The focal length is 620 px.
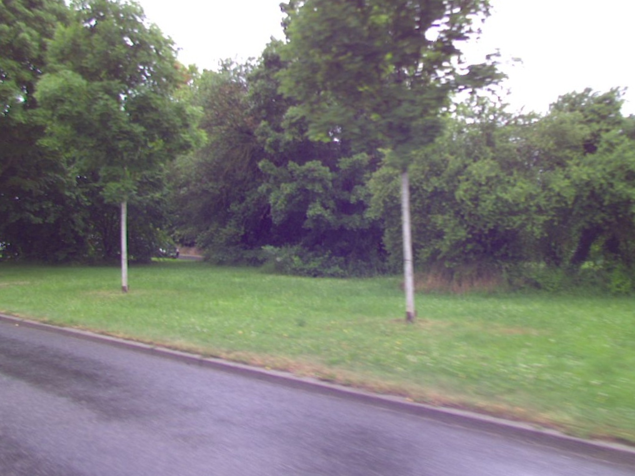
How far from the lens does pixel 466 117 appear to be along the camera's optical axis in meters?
9.46

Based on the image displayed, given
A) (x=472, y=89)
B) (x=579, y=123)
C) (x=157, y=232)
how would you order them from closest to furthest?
(x=472, y=89) → (x=579, y=123) → (x=157, y=232)

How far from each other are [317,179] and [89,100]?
856 cm

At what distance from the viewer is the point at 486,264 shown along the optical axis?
16.7 metres

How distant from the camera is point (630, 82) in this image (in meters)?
16.8

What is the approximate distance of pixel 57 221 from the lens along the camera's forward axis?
25873 mm

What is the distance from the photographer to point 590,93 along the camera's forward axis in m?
17.1

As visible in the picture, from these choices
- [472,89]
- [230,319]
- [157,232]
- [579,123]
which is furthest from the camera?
[157,232]

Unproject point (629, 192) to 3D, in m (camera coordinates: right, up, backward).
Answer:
(7.39, 1.04, -14.38)

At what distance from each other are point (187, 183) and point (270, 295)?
52.4ft

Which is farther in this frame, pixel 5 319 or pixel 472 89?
pixel 5 319

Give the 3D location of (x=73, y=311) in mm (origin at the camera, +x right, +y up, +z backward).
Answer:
(-4233, -1237, -11118)

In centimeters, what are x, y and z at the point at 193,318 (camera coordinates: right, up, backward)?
(-194, -123, -995)

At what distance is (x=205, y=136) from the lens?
14426 millimetres

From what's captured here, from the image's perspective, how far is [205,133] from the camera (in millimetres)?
14398

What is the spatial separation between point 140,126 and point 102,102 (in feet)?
2.96

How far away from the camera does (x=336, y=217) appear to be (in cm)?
2351

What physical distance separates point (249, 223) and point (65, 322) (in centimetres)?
2088

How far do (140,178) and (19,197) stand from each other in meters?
13.8

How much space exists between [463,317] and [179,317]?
4.64 metres

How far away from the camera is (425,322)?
9182 mm

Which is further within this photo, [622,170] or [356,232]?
[356,232]
